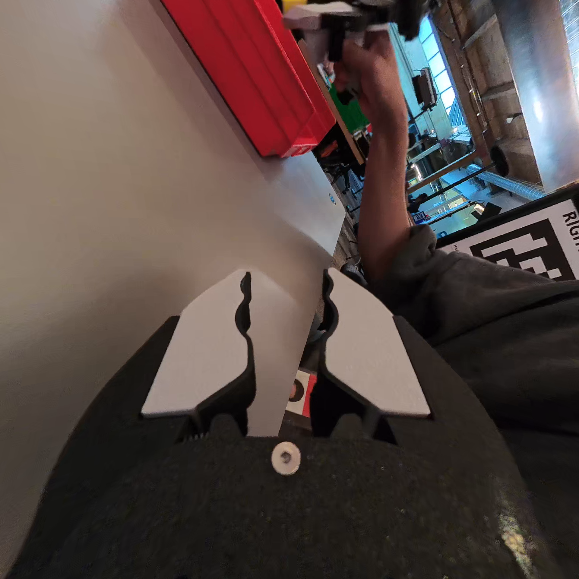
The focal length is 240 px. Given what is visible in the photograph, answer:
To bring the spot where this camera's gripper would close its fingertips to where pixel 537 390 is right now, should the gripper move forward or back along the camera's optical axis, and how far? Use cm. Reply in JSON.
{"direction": "forward", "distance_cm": 9.8}

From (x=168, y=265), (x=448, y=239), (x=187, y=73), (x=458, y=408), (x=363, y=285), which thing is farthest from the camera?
(x=448, y=239)

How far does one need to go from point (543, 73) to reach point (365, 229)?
14.229 ft

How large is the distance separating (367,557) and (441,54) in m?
7.332

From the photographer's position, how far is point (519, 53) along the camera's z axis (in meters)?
2.810

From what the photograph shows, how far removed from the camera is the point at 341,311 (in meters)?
0.094

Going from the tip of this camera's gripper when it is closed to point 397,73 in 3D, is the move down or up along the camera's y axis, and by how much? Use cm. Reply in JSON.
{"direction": "up", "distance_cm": 30.3}

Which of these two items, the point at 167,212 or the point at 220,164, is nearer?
the point at 167,212

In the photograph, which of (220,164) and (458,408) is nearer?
(458,408)

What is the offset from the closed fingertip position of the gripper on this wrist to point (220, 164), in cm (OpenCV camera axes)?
(-8.0, -13.8, 14.4)

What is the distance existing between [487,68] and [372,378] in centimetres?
705.6

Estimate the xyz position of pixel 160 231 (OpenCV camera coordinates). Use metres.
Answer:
(-0.098, -0.044, 0.185)

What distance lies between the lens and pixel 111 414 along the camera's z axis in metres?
0.061

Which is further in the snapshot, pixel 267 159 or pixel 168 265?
pixel 267 159

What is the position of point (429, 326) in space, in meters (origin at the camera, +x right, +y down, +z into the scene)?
(0.210, 0.056, 0.365)

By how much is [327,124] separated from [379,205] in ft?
0.742

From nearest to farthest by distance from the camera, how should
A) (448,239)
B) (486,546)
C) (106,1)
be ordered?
(486,546)
(106,1)
(448,239)

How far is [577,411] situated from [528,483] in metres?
0.082

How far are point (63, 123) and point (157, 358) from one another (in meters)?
0.185

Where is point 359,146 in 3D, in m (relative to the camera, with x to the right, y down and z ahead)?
(0.454, -0.936, 1.586)

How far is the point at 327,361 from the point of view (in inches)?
2.92

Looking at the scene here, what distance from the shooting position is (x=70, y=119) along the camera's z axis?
16.2 centimetres

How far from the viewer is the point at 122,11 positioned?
0.814 feet

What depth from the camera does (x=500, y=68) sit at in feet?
13.785

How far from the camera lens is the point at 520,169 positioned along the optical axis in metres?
4.677

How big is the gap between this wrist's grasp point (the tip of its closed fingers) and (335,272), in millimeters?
33

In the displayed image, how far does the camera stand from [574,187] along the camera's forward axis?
0.514 metres
